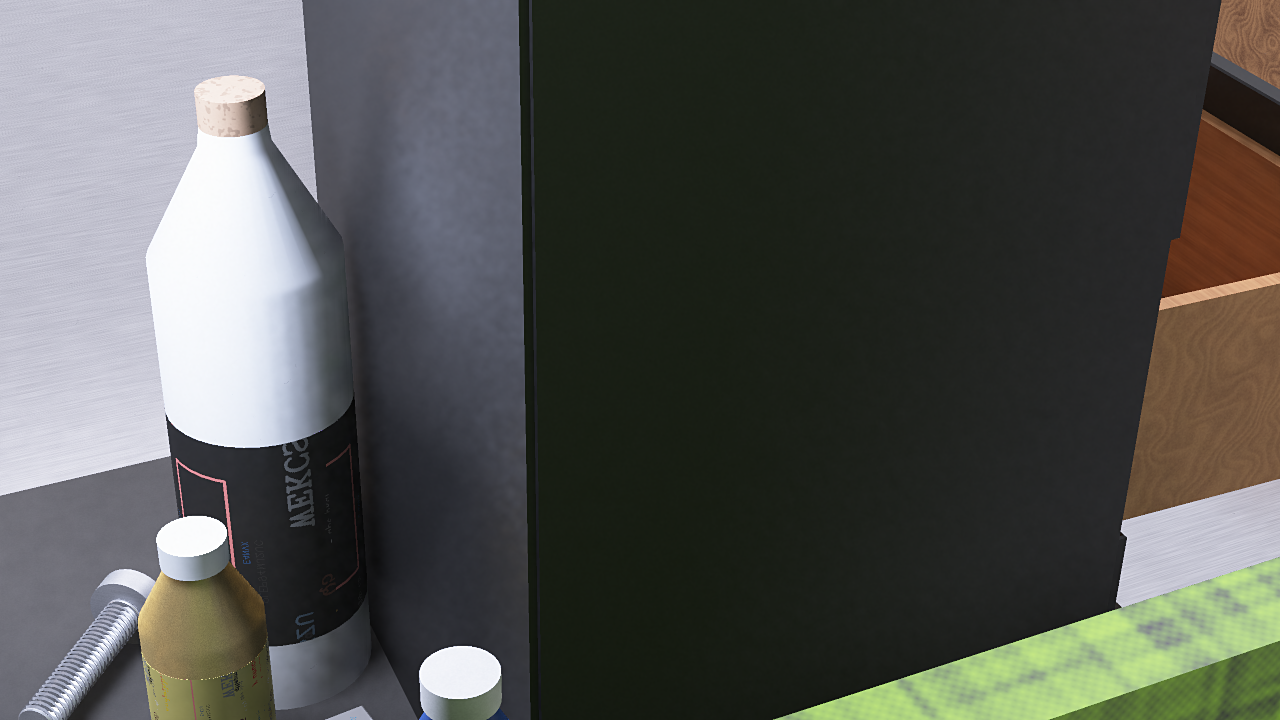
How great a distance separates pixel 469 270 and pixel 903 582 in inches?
9.09

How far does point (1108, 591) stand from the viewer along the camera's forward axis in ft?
2.88

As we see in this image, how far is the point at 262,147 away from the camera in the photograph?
85.8 cm

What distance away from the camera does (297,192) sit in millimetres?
873

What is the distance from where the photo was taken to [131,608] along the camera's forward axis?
100.2 centimetres

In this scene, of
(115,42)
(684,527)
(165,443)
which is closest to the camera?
(684,527)

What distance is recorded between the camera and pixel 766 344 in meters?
0.73

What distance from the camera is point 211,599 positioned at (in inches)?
33.82

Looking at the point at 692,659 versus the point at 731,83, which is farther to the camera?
the point at 692,659

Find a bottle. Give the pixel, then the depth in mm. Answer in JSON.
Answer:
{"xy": [204, 631], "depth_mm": 858}

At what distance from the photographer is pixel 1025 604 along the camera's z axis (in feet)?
2.82

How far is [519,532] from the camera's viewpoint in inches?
29.18

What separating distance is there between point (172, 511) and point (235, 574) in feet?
0.85

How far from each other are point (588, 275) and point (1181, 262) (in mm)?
455

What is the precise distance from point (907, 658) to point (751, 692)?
0.07m

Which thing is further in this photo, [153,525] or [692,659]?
[153,525]

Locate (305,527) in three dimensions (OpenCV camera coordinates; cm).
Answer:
(-15.7, 7.8, 92.7)

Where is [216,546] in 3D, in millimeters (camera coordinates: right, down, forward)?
(-183, 80, 853)
